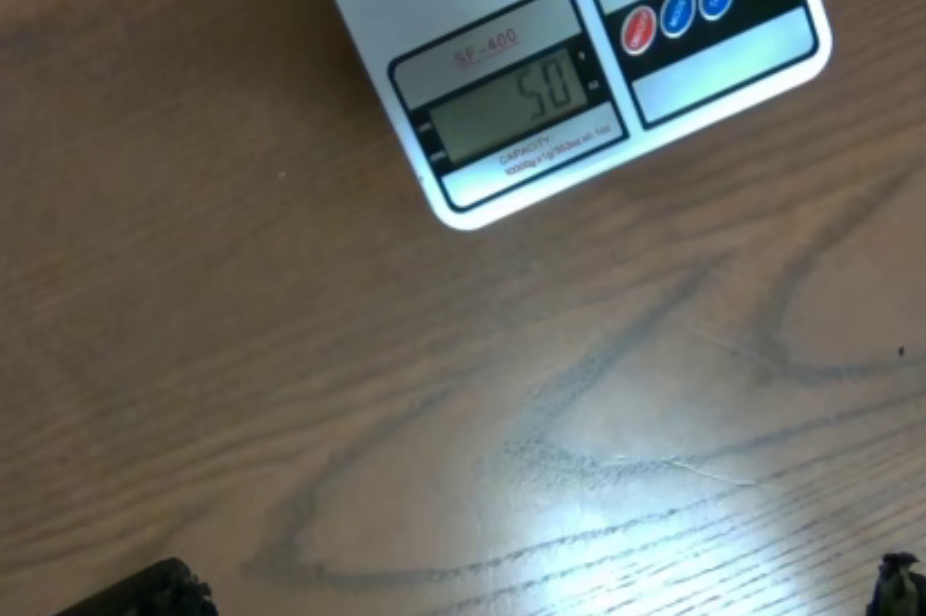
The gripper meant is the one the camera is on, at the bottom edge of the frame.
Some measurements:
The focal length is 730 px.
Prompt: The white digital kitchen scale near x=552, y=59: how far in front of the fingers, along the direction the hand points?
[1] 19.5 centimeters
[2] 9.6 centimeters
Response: 1

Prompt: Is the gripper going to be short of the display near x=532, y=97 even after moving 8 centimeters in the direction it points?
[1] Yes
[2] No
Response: 1

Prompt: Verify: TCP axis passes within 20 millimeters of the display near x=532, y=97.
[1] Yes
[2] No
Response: 2

